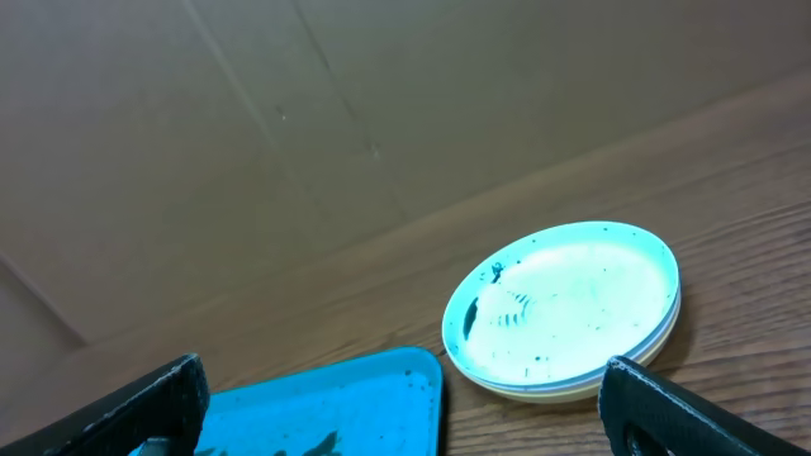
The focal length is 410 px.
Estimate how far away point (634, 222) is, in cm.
39.9
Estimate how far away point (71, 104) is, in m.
0.643
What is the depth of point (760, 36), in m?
0.480
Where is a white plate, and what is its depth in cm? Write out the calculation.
Pixel: (564, 303)
Edges: (452, 361), (671, 251)
Apparent size = √((671 − 452)² + (361 − 251)²) = 245 px
Real size ≈ 18.2 cm
Distance = focal length × real size / apparent size = 410 × 18.2 / 245 = 30.5 cm
